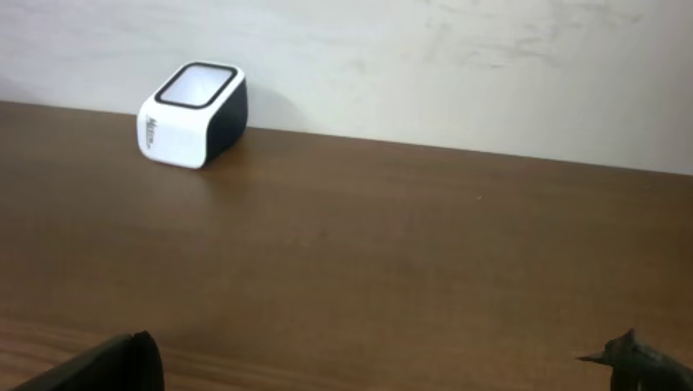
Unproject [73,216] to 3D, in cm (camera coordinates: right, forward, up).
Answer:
(-25.4, 44.3, -2.0)

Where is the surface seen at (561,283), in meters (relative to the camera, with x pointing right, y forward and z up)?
(0.183, 0.380, -0.075)

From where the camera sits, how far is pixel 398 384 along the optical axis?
11.39 inches

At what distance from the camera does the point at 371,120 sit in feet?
2.022

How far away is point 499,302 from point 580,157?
32.8 cm

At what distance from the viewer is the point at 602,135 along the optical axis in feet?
1.876

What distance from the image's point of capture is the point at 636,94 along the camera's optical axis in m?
0.539

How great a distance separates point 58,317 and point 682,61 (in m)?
0.666

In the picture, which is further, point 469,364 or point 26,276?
point 26,276

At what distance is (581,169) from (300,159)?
1.176ft

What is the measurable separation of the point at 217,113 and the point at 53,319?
0.269 m

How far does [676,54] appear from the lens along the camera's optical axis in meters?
0.510

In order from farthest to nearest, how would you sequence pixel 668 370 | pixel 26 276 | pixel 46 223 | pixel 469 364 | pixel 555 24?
1. pixel 555 24
2. pixel 46 223
3. pixel 26 276
4. pixel 469 364
5. pixel 668 370

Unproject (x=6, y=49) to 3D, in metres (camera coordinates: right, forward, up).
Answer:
(-0.466, 0.656, 0.201)

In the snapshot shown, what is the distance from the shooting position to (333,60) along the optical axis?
1.921 ft

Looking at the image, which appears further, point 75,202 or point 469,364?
point 75,202

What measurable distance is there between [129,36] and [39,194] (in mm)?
251

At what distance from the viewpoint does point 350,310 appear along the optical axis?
34.5cm

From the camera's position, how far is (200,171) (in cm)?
53.2

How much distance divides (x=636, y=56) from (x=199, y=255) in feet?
1.729

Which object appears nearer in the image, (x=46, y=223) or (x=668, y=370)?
(x=668, y=370)

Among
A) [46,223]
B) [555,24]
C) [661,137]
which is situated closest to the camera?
[46,223]

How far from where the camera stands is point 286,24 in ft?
1.884
